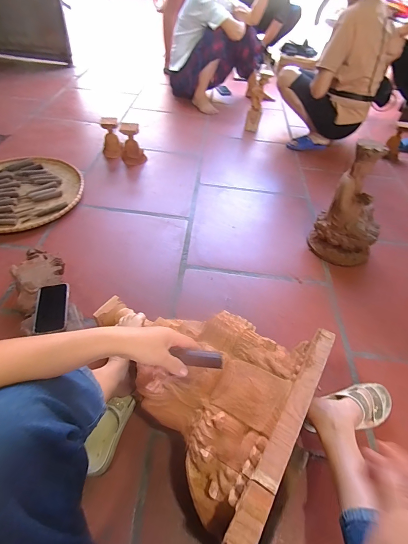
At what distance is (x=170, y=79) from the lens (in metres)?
1.815

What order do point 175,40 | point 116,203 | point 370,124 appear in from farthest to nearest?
point 370,124 → point 175,40 → point 116,203

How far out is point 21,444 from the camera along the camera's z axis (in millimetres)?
276

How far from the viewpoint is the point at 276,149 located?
161.1 cm

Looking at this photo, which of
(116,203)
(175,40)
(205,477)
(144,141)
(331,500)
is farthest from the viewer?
(175,40)

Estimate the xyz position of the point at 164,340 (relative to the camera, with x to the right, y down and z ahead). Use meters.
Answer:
(-0.057, 0.097, 0.418)

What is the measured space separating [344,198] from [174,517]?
3.130 feet

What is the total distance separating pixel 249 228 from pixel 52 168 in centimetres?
93.0

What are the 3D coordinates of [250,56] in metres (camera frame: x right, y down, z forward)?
(0.297, -1.378, 1.822)

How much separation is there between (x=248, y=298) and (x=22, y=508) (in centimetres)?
75.7

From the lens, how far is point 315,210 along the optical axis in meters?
1.223

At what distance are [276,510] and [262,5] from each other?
2209 mm

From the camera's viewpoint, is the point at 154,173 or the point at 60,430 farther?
the point at 154,173

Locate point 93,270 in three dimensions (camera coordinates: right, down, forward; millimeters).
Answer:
(-383, -6, 987)

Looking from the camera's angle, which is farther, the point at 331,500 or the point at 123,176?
the point at 123,176

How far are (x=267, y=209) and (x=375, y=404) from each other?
2.577ft

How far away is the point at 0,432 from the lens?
0.269 m

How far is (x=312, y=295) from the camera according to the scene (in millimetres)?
964

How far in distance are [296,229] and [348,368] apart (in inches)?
21.88

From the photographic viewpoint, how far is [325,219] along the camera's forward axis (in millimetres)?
1051

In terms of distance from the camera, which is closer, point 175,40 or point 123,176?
point 123,176

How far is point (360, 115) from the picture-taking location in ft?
4.764

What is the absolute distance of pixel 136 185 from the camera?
1.300 metres
